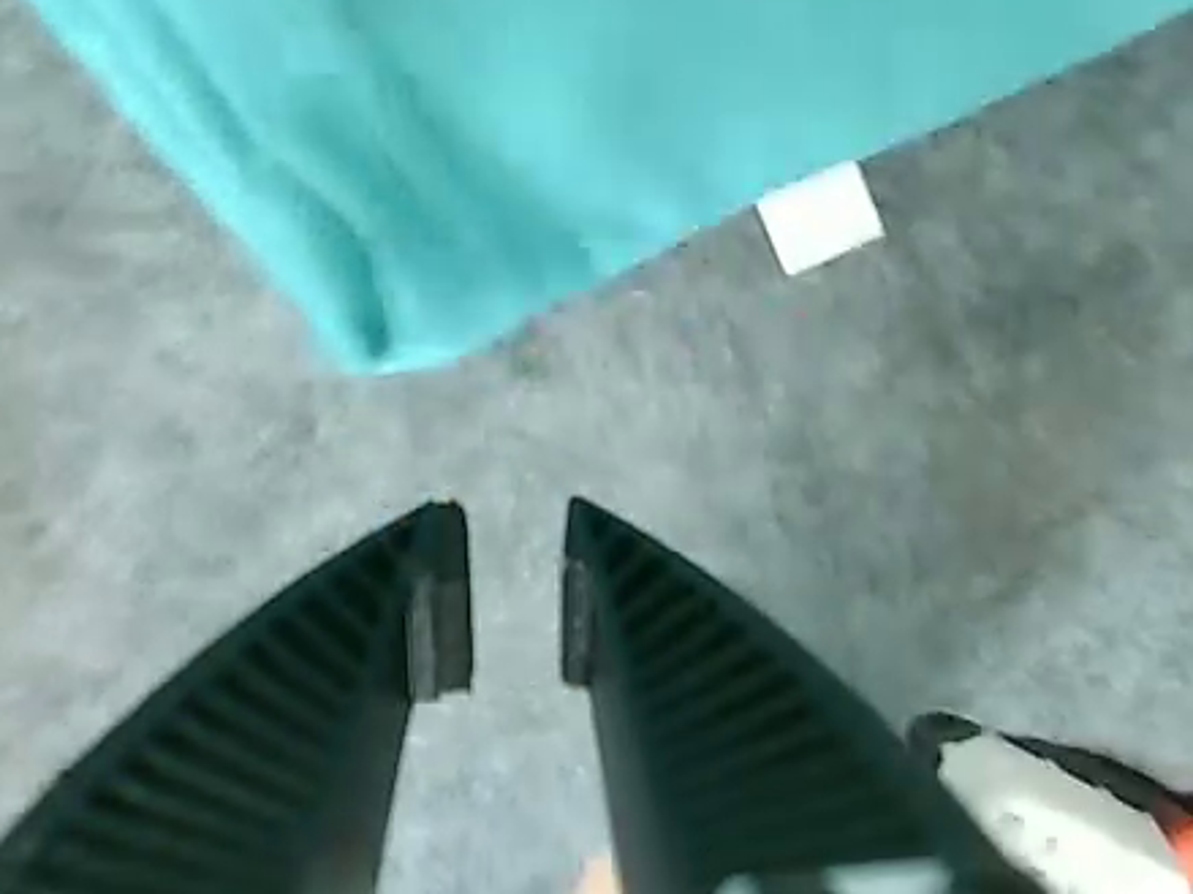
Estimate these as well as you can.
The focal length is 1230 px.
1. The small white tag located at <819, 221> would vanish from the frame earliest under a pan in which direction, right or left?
left
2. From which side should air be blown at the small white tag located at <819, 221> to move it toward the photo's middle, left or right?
right
